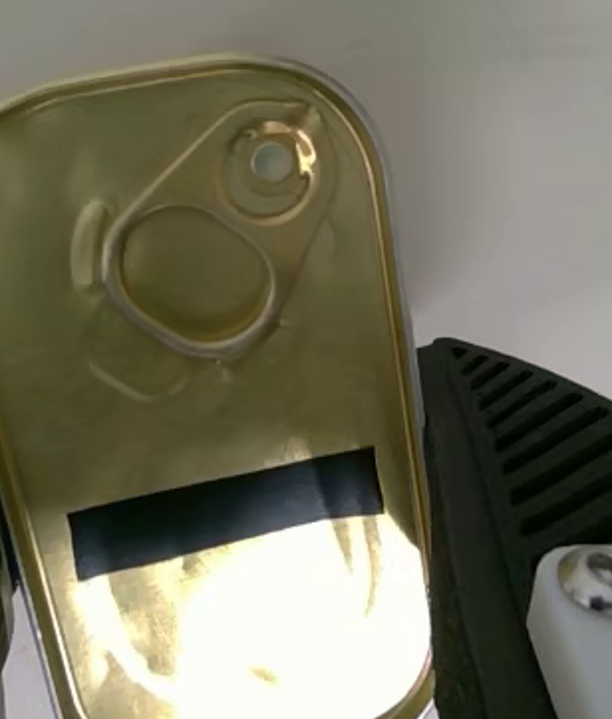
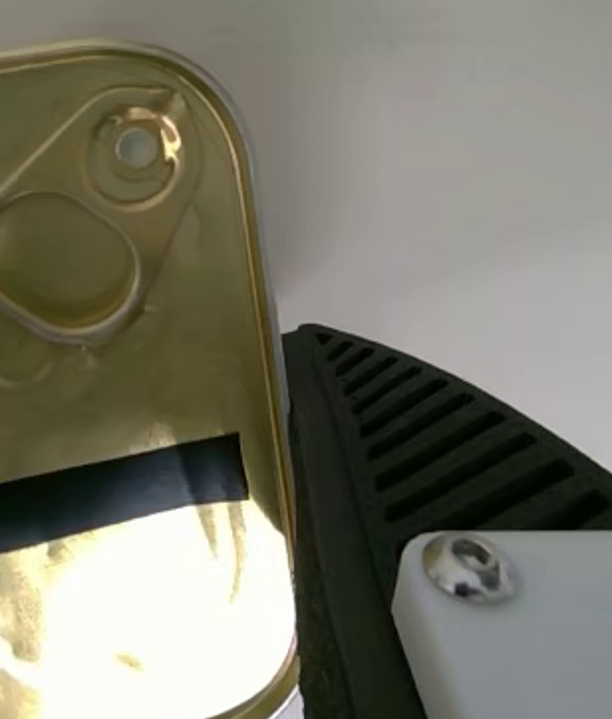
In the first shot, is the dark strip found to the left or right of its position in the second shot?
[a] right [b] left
[a] right
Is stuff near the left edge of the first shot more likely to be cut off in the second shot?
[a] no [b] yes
[b] yes
